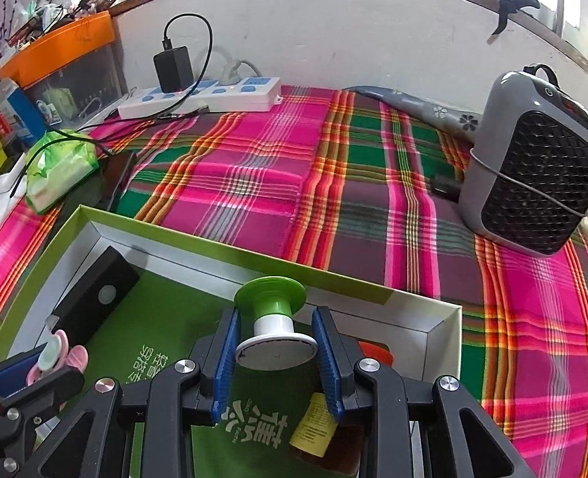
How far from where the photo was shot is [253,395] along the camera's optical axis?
11.2 cm

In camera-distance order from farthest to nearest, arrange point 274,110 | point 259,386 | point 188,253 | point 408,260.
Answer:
point 274,110 → point 408,260 → point 188,253 → point 259,386

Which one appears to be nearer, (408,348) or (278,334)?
(278,334)

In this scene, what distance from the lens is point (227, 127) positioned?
28.3 centimetres

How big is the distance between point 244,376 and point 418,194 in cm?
18.4

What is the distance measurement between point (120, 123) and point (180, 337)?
37.4 cm

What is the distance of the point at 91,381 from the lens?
0.341 feet

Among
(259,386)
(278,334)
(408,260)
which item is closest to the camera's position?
(278,334)

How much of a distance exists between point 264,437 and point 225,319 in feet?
0.200

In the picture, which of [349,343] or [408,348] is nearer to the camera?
[349,343]

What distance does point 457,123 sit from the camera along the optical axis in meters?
0.259

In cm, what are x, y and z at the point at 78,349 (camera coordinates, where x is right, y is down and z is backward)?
(-11.3, 5.8, -10.0)

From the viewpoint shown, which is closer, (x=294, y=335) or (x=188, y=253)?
(x=294, y=335)

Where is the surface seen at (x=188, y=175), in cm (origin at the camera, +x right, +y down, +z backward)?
(-9.2, -5.6, -22.0)

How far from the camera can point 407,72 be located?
12.50 inches

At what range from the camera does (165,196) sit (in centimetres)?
20.6

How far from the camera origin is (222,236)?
0.593 ft

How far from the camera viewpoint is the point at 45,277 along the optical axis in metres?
0.118

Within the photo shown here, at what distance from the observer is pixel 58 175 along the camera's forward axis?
0.187m

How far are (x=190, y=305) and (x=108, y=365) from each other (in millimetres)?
62

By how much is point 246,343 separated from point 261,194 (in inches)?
5.27

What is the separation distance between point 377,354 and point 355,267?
0.197 feet

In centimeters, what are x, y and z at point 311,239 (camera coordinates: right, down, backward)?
(1.2, 0.0, -17.9)
